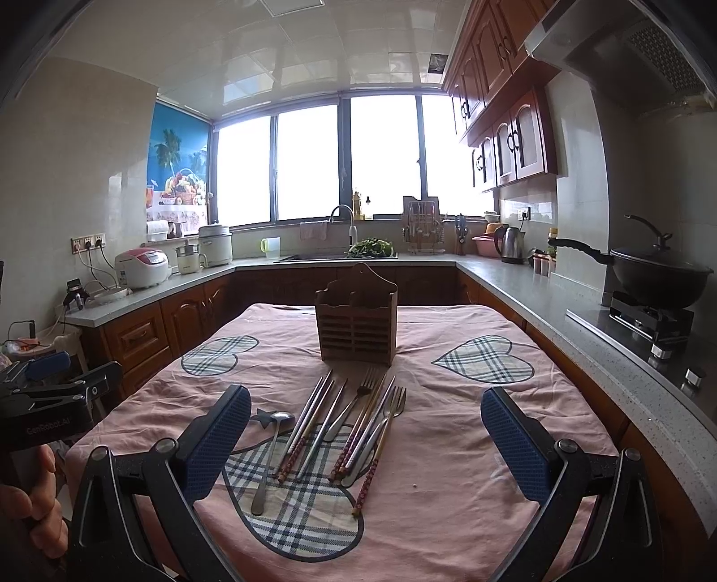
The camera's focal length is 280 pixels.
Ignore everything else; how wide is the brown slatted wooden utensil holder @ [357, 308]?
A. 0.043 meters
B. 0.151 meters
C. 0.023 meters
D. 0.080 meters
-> B
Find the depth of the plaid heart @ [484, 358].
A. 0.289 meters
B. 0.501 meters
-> B
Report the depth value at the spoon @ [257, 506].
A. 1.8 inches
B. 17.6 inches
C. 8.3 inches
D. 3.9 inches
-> C
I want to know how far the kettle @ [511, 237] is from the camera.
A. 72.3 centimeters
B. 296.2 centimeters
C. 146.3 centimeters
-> C
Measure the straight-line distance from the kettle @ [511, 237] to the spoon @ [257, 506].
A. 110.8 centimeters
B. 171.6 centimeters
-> B
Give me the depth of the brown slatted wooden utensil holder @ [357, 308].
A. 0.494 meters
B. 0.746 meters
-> A
